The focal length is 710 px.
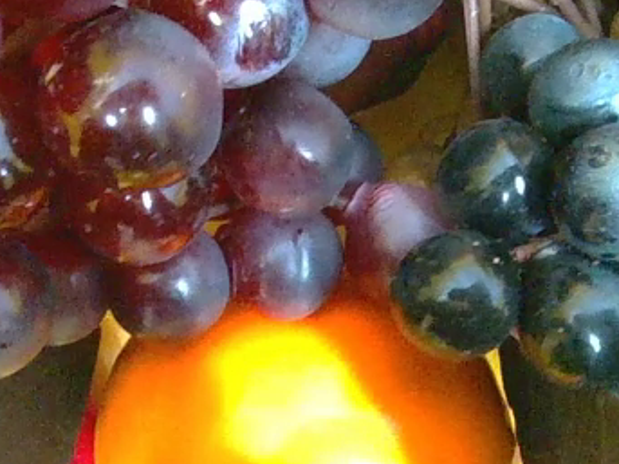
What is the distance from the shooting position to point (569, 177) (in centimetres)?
9.5

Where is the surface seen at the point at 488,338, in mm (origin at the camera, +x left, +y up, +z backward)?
(-25, -15, -98)

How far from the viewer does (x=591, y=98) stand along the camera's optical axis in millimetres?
96

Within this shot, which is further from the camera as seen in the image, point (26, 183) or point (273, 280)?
point (273, 280)

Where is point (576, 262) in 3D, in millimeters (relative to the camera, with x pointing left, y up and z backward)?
(-37, -4, -97)

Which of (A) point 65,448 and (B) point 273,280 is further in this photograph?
(A) point 65,448

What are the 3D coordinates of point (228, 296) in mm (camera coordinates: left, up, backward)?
(13, -10, -109)

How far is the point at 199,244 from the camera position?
0.101 metres

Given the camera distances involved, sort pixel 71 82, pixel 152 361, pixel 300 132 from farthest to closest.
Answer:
pixel 152 361 → pixel 300 132 → pixel 71 82

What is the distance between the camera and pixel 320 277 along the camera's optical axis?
10.8 cm

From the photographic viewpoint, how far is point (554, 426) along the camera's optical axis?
0.115m

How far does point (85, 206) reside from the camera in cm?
8.6

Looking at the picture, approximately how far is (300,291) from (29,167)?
4.3cm

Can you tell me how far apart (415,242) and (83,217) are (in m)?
0.049

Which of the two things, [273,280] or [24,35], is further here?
[273,280]

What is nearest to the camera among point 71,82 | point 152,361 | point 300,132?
point 71,82

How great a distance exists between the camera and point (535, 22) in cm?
11.1

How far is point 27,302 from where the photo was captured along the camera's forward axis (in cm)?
8.5

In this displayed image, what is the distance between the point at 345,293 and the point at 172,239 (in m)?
0.038

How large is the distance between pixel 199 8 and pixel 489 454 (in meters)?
0.084

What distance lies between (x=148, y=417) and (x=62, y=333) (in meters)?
0.027

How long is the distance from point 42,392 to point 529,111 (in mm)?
92

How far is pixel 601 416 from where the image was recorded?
98 millimetres
